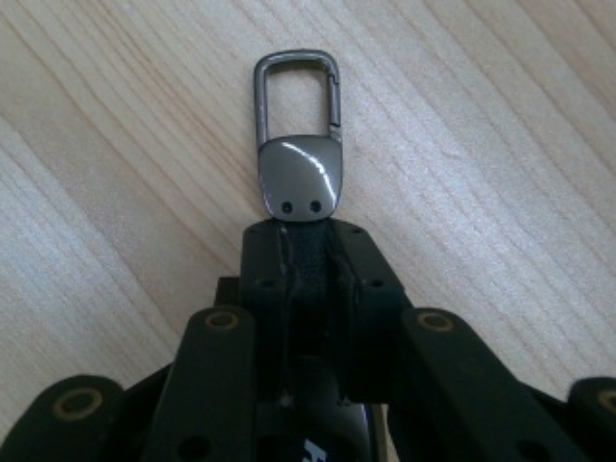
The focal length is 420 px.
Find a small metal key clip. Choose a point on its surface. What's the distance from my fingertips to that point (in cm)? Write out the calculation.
Where the fingertips would meet: pixel (300, 255), depth ≈ 11.2 cm
Small metal key clip: pixel (299, 158), depth ≈ 8.5 cm
Forward = object depth - fingertip depth = 8.5 - 11.2 = -2.7 cm
Right of the fingertips ≈ -0.2 cm
Down from the fingertips ≈ -2.1 cm
Total distance = sqrt(forward^2 + right^2 + down^2) = sqrt((-2.7)^2 + (-0.2)^2 + (-2.1)^2) = 3.4 cm
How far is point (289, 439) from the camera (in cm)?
7.9
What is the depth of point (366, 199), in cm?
11.0
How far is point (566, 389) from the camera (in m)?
0.11
